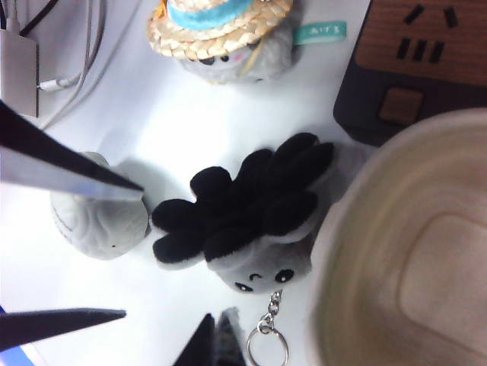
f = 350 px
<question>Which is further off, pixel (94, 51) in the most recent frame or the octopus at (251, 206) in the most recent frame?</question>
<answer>pixel (94, 51) in the most recent frame</answer>
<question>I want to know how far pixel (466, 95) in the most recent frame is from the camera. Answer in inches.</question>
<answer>5.1 inches</answer>
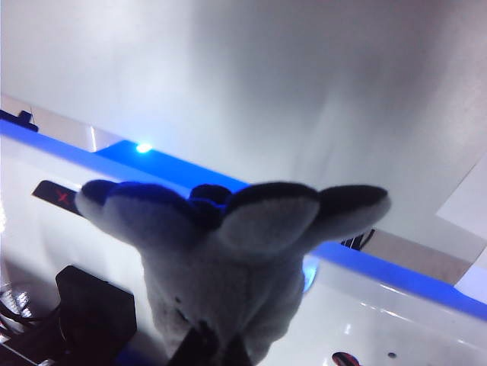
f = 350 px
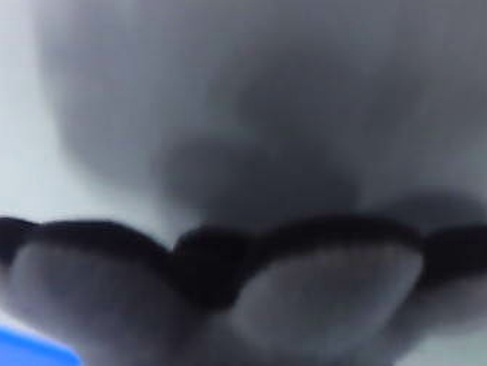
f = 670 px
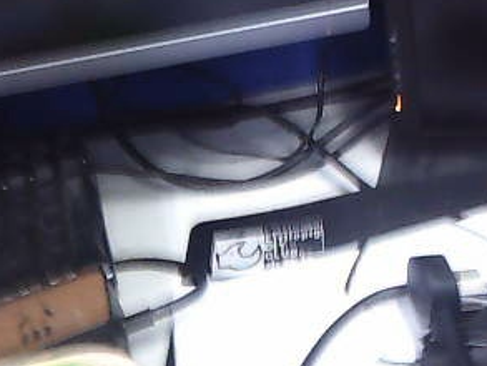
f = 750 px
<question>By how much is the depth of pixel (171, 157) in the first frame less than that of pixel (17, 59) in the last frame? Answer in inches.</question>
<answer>8.4 inches</answer>
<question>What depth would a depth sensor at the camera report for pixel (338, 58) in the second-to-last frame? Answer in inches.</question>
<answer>4.6 inches</answer>
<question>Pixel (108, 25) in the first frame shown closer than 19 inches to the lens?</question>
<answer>yes</answer>
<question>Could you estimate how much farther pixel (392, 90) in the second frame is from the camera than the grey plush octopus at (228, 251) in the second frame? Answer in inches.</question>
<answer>3.1 inches</answer>
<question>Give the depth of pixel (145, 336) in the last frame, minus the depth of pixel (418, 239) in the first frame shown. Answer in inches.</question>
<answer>12.1 inches</answer>
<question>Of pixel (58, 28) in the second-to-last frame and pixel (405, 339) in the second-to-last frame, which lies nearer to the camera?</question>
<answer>pixel (405, 339) in the second-to-last frame</answer>
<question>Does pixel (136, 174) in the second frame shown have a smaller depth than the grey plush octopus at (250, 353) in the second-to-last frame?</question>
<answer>no</answer>
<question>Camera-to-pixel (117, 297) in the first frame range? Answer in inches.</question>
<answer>9.8 inches</answer>
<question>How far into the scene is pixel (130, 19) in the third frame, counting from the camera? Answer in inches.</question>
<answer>5.0 inches</answer>
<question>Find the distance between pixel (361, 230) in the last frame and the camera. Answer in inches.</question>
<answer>19.4 inches</answer>
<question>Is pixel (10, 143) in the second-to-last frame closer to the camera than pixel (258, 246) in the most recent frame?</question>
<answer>yes</answer>
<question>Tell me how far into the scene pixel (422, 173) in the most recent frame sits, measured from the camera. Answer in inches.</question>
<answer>20.4 inches</answer>
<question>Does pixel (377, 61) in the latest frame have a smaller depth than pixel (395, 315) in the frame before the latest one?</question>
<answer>no</answer>
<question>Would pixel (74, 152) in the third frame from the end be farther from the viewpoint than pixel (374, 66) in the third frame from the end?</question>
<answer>yes</answer>
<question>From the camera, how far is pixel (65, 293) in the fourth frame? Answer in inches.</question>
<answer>17.2 inches</answer>
